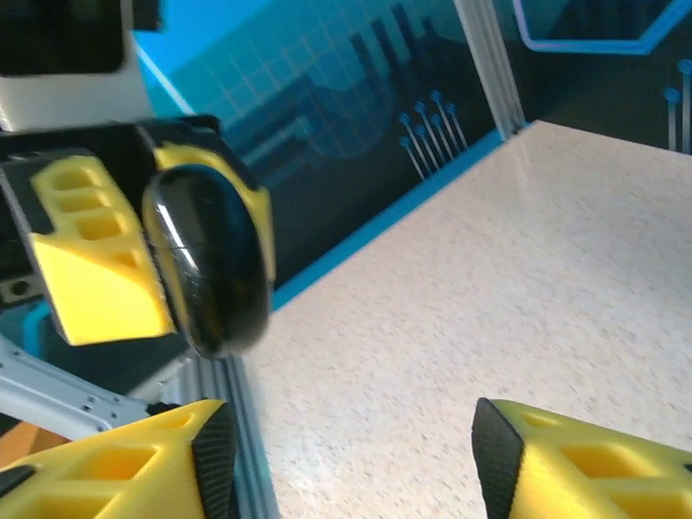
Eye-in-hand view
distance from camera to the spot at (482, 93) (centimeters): 83
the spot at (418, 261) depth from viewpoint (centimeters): 69
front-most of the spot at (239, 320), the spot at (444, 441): spot at (239, 320)
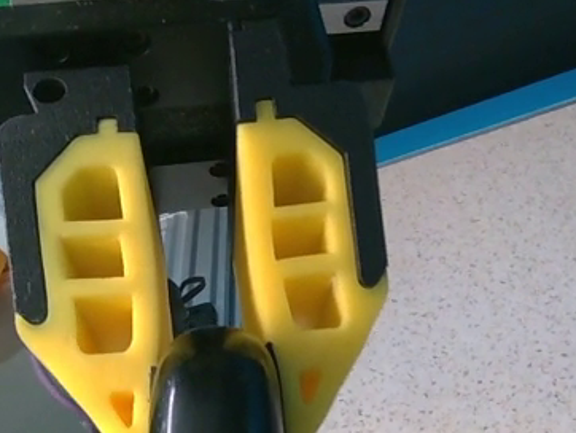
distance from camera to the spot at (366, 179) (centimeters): 12
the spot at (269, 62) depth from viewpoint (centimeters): 12
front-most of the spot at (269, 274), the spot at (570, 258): spot at (269, 274)
